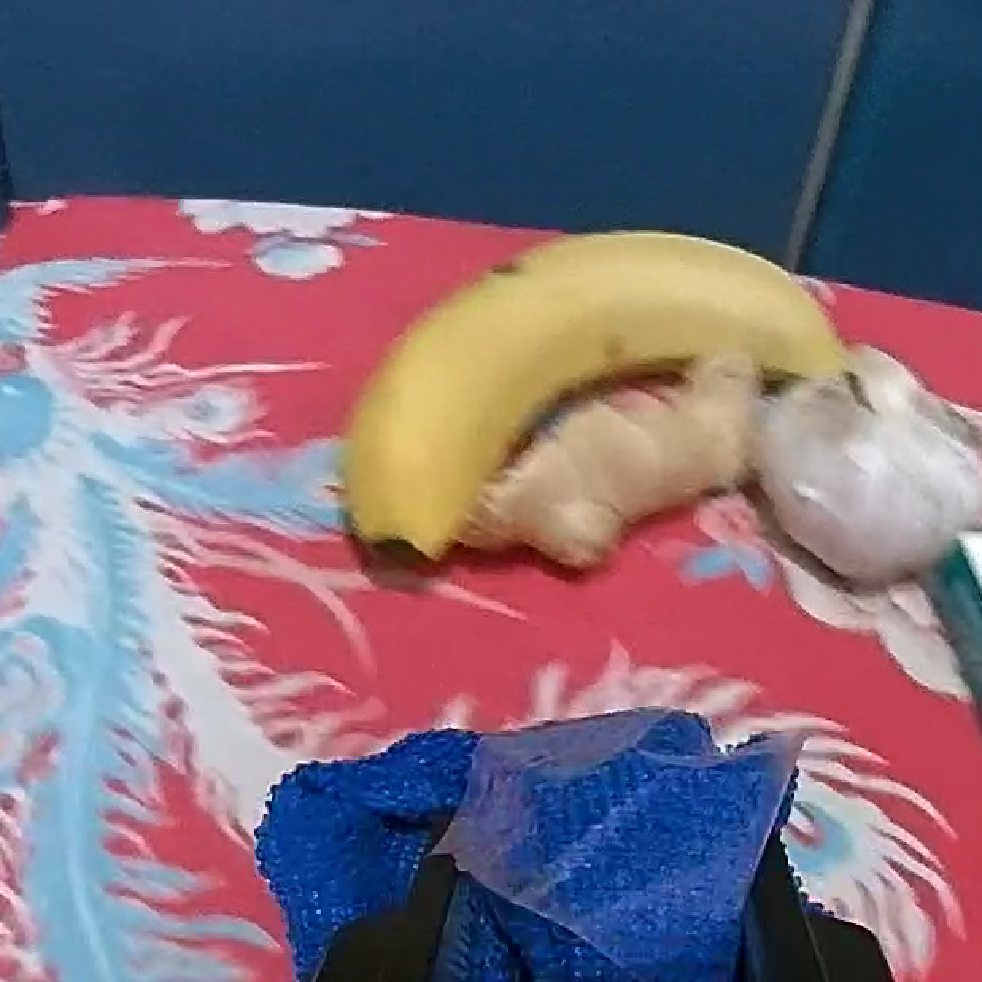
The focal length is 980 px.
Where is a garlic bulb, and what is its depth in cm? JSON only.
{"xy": [868, 477], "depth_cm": 20.6}
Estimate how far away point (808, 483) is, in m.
0.212
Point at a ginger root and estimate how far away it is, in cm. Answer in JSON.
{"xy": [622, 469], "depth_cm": 21.3}
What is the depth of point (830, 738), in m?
0.198
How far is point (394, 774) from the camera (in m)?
0.117
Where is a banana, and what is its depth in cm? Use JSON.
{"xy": [558, 358], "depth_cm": 23.2}
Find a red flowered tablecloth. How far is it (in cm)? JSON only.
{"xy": [2, 771], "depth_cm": 16.5}
